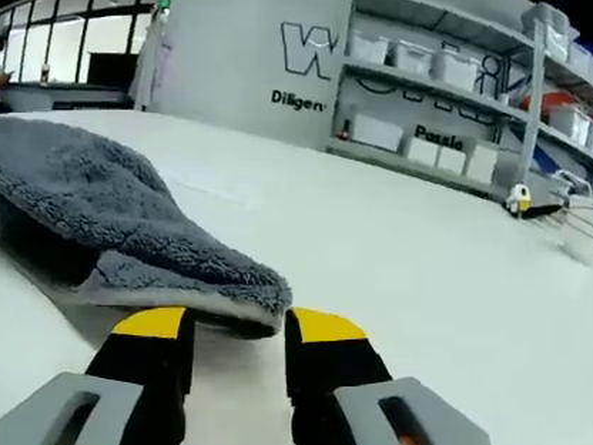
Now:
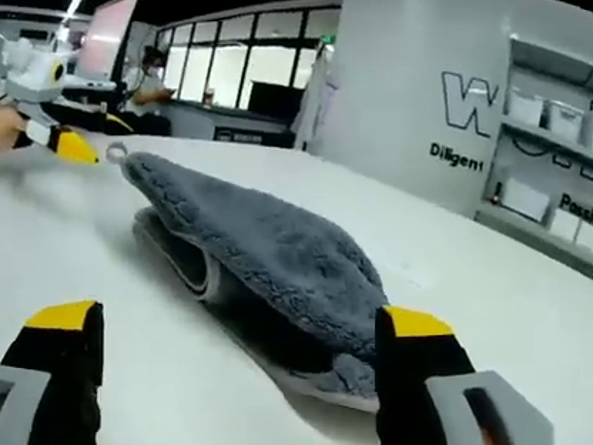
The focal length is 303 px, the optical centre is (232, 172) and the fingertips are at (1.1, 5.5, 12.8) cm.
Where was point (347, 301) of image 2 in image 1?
[112, 202]
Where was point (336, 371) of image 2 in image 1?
[98, 269]
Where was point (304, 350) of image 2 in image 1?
[73, 259]
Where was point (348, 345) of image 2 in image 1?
[108, 241]
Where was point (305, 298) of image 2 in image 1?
[61, 202]
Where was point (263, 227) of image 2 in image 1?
[35, 149]
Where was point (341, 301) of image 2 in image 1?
[105, 202]
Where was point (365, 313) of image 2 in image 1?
[137, 213]
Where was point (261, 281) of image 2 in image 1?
[19, 193]
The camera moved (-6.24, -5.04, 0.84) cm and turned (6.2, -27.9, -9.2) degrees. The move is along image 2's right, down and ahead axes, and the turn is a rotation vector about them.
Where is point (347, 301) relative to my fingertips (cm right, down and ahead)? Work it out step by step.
In image 1: (112, 202)
Lens distortion: too large to triangulate
Depth by eye ≈ 17.5 cm
Right of the camera ≈ 7.5 cm
Down from the camera ≈ 8.5 cm
Offset = (right, down, depth) − fingertips = (7.5, 8.5, 17.5) − (1.1, 5.5, 12.8) = (6.4, 3.0, 4.7) cm
Would closing now pinch that exact spot? no
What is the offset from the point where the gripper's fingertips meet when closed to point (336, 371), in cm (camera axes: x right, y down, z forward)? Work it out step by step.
In image 1: (98, 269)
Lens distortion: too large to triangulate
Depth by eye ≈ 13.4 cm
Right of the camera ≈ 5.8 cm
Down from the camera ≈ 11.1 cm
Offset = (right, down, depth) − fingertips = (5.8, 11.1, 13.4) − (1.1, 5.5, 12.8) = (4.7, 5.6, 0.6) cm
Would closing now pinch that exact spot? no
